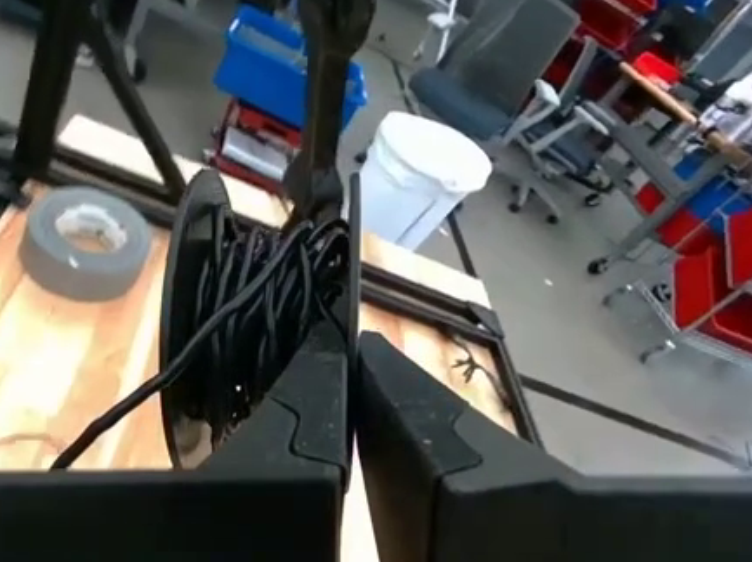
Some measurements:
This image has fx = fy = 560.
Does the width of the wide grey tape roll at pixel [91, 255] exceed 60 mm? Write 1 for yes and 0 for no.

1

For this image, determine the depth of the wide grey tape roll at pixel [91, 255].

Somewhere near 23.3 in.

